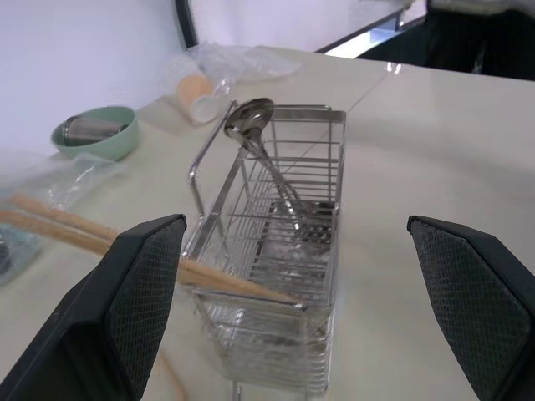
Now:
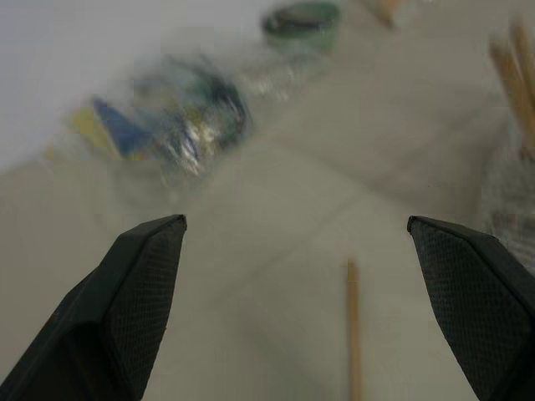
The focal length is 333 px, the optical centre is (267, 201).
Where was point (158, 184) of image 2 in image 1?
out of view
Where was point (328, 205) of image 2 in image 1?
hidden
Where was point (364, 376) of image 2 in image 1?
out of view
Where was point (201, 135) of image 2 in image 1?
out of view
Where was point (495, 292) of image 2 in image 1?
on the gripper
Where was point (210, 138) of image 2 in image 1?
out of view
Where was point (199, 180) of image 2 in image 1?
out of view
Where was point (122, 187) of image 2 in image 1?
out of view
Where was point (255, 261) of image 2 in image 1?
out of view
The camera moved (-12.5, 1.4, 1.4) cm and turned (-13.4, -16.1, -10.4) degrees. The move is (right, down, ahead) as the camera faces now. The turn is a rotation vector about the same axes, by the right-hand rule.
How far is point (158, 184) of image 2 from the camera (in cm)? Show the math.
Same point in image 1: out of view, so can't triangulate
Depth by eye: about 39.1 cm
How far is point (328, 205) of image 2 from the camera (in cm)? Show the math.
Same point in image 1: hidden, so can't triangulate
Depth by eye: about 34.5 cm
